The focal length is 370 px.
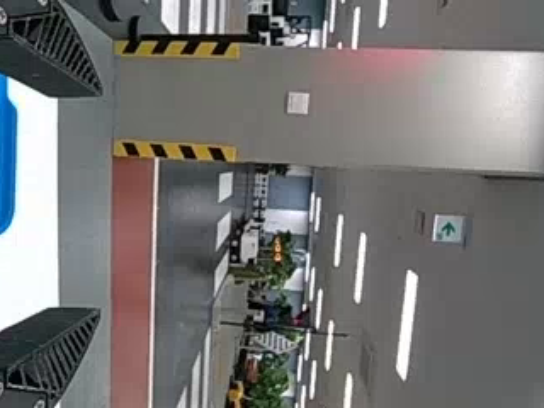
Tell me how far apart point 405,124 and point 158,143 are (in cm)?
143.7

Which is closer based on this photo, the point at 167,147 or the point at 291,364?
the point at 167,147

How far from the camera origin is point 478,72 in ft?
6.967

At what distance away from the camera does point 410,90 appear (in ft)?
7.012

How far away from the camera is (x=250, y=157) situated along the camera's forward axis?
218.3 centimetres

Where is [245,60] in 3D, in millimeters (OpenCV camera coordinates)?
(-158, -844, 2147)

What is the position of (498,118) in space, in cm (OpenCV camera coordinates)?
(124.3, -47.4, 213.7)

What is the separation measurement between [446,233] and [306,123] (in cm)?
172.1

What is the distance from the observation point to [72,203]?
1779 mm

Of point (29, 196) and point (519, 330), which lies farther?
point (519, 330)

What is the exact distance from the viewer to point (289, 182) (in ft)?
28.493

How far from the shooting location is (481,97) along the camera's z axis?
6.993 ft

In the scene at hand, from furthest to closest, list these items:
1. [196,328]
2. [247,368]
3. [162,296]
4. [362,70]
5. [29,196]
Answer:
[247,368] → [196,328] → [162,296] → [362,70] → [29,196]

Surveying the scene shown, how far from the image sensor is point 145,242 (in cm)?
292.7

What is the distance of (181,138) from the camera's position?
2.177 metres

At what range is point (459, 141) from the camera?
7.056 ft

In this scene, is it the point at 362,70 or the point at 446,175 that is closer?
the point at 362,70

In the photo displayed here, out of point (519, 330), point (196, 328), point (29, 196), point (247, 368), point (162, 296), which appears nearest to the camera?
point (29, 196)

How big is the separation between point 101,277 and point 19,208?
6.212 ft

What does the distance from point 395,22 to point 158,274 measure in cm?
449.2

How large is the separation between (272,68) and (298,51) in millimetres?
173

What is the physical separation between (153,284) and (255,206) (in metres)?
5.775

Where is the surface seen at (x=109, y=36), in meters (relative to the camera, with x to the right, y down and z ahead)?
(-1.009, -1.044, 2.187)
